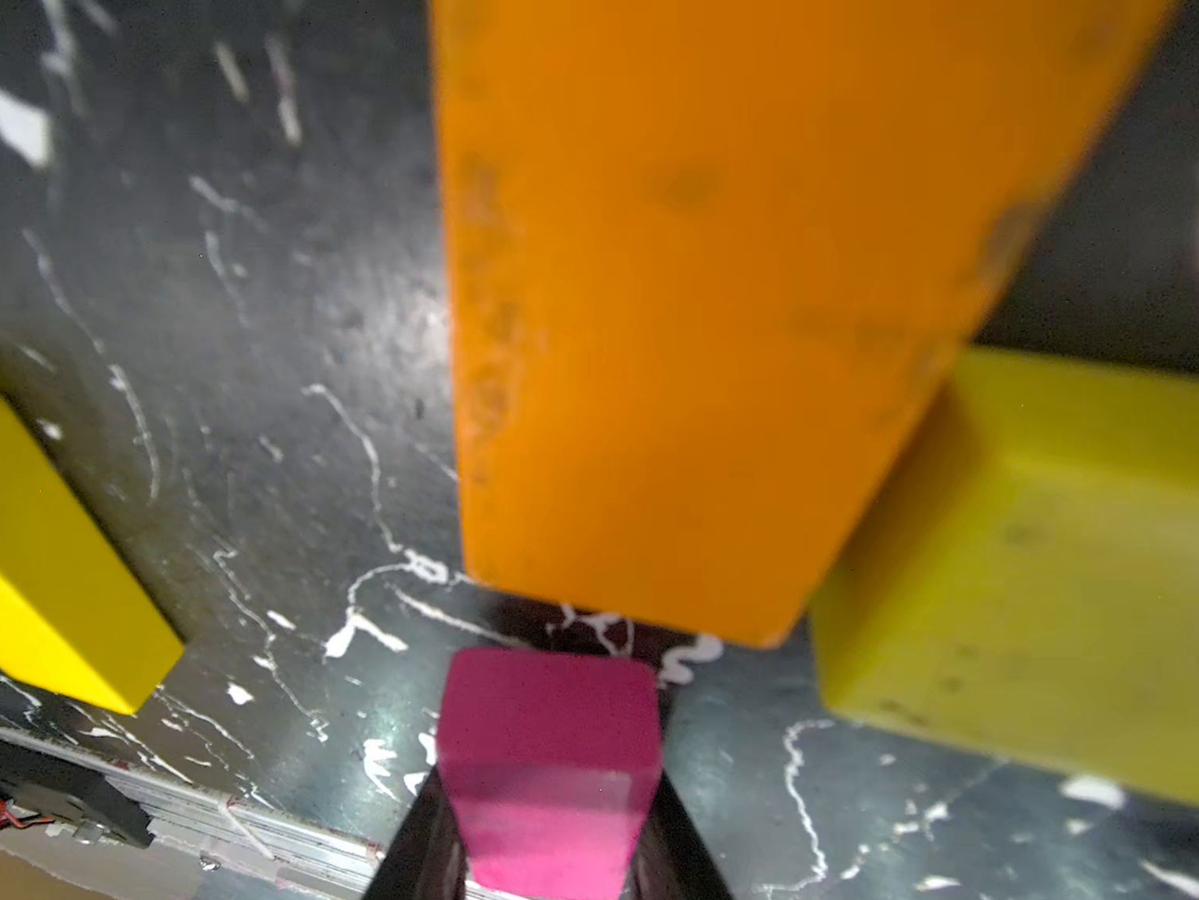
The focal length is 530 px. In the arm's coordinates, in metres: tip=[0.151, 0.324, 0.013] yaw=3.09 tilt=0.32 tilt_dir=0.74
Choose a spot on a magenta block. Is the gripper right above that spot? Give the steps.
Magenta block: at (548, 762)
Spot straight below the gripper: (558, 781)
Error right in the picture ≈ 0.001 m
Error up in the picture ≈ 0.030 m
Picture right, in the arm's axes = (cos(yaw), sin(yaw)) = (cos(3.09), sin(3.09)) = (-0.999, 0.052)
Picture up, in the arm's axes = (-sin(yaw), cos(yaw)) = (-0.052, -0.999)
Move = error right × picture right + error up × picture up = 0.001 × (-0.999, 0.052) + 0.030 × (-0.052, -0.999) = (-0.003, -0.030) m
New position = tip + move = (0.151, 0.324) + (-0.003, -0.030) = (0.148, 0.294) m
Length of the move = √((-0.003)² + (-0.030)²) = 0.030 m
Lined up (within 0.02 m)? 0.030 ≥ 0.02, so no
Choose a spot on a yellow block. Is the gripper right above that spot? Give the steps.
Yellow block: at (1089, 591)
Spot straight below the gripper: (558, 781)
Error right in the picture ≈ 0.037 m
Error up in the picture ≈ 0.073 m
Picture right, in the arm's axes = (cos(yaw), sin(yaw)) = (cos(3.09), sin(3.09)) = (-0.999, 0.052)
Picture up, in the arm's axes = (-sin(yaw), cos(yaw)) = (-0.052, -0.999)
Move = error right × picture right + error up × picture up = 0.037 × (-0.999, 0.052) + 0.073 × (-0.052, -0.999) = (-0.041, -0.071) m
New position = tip + move = (0.151, 0.324) + (-0.041, -0.071) = (0.110, 0.253) m
Length of the move = √((-0.041)² + (-0.071)²) = 0.082 m
Lined up (within 0.02 m)? 0.082 ≥ 0.02, so no
